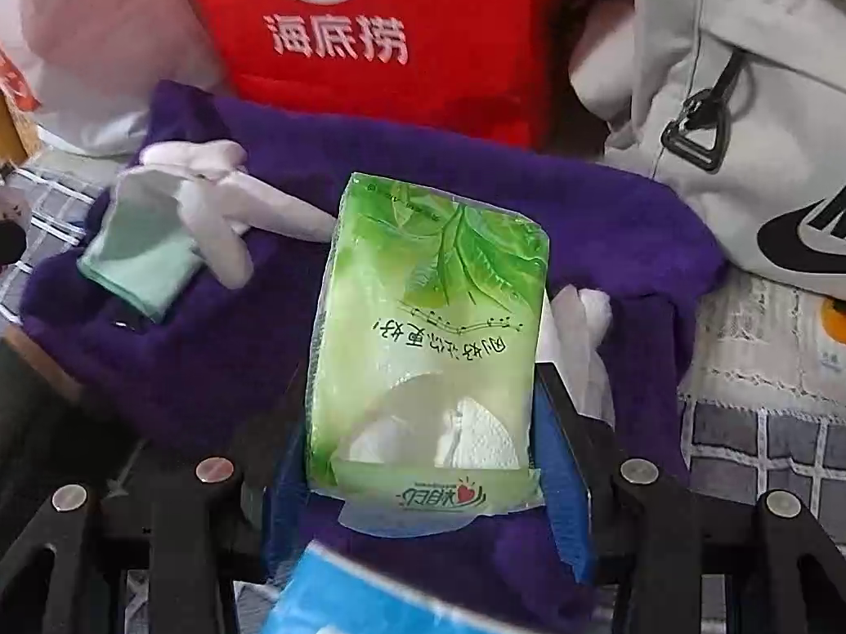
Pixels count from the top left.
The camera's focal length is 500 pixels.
how wide the green tissue pack at pixel (432, 289) is? Tell me briefly.
Just about 1.9 inches.
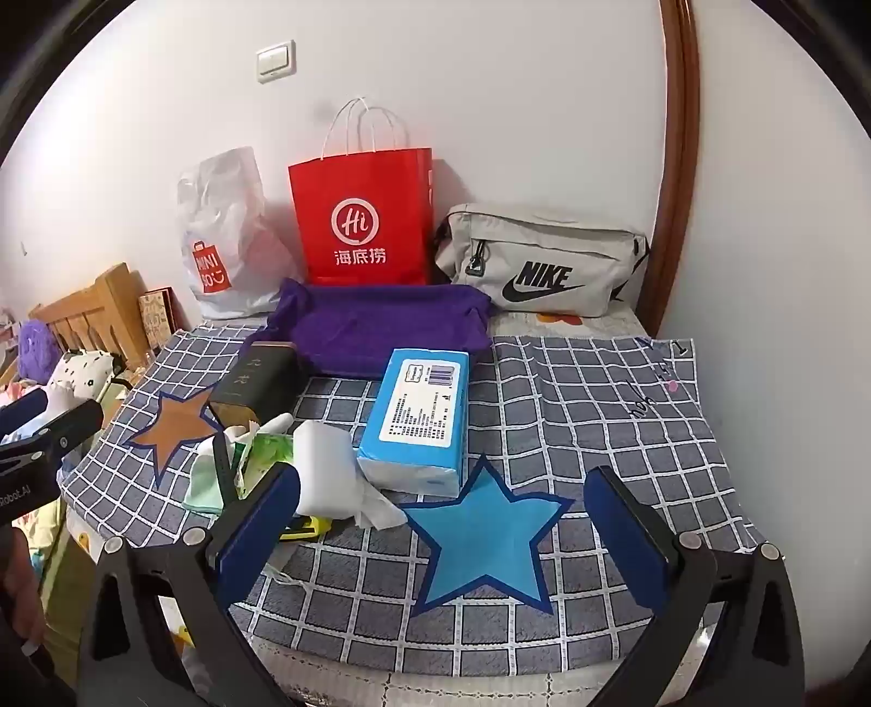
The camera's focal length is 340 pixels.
how wide the blue tissue pack at pixel (412, 445) is? Tell me briefly.
Just about 3.6 inches.
